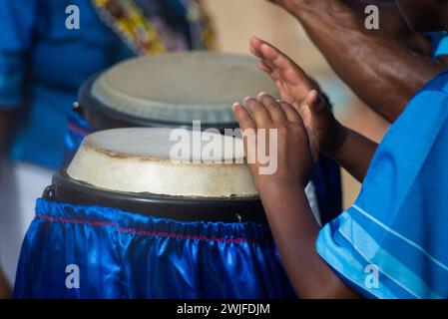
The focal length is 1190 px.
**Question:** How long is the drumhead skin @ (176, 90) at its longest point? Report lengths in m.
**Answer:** approx. 0.33 m

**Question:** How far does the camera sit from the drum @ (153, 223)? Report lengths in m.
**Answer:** approx. 1.68 m

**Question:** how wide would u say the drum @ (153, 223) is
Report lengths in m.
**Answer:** approx. 0.34 m

